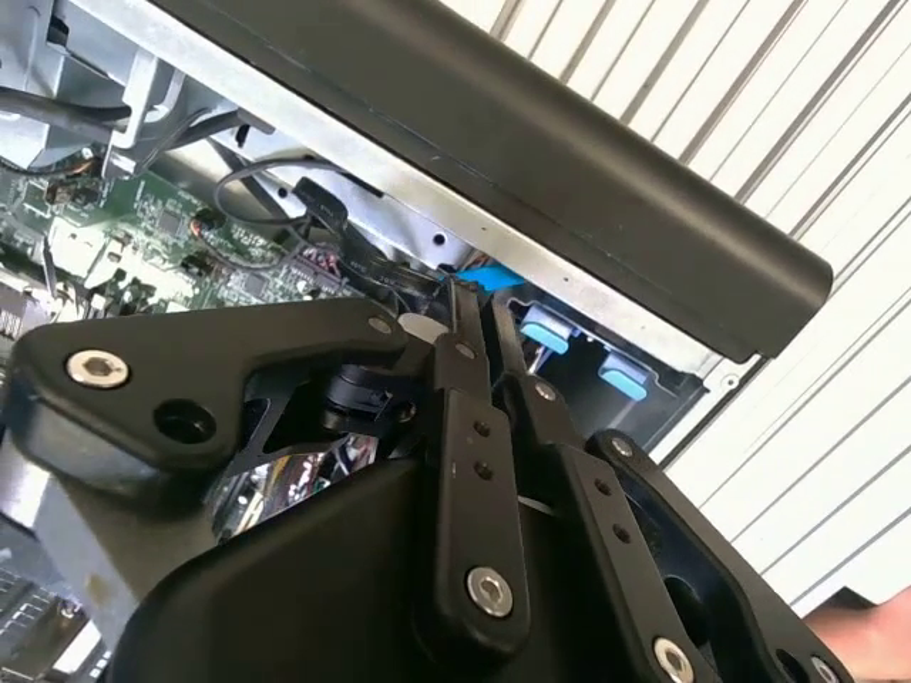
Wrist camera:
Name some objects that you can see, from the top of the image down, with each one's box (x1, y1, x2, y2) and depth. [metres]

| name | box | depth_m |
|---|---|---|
| black cable | [0, 87, 130, 144] | 0.196 |
| black cable | [171, 110, 245, 149] | 0.211 |
| black cable | [137, 110, 208, 172] | 0.196 |
| black cable | [209, 141, 309, 240] | 0.319 |
| black cable | [0, 152, 94, 178] | 0.320 |
| black cable | [214, 158, 353, 226] | 0.229 |
| green circuit board | [0, 172, 357, 310] | 0.331 |
| blue plastic tab | [457, 265, 525, 293] | 0.175 |
| blue plastic tab | [521, 322, 569, 354] | 0.182 |
| blue plastic tab | [598, 353, 649, 403] | 0.183 |

